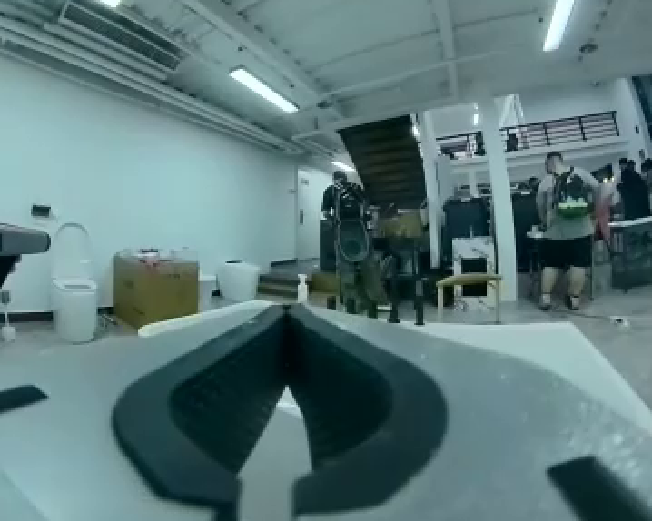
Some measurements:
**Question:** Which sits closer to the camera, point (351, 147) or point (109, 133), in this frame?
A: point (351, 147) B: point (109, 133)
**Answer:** B

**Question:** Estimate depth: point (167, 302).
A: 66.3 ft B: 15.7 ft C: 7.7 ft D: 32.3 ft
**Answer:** C

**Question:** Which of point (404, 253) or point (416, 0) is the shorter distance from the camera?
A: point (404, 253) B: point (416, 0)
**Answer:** B

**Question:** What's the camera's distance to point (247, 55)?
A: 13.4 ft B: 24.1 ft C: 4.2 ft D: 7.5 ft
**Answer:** D

